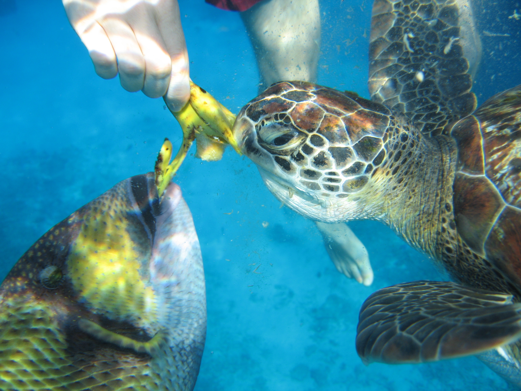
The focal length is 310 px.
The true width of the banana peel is 9 centimeters.
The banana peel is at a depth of 35 centimeters.
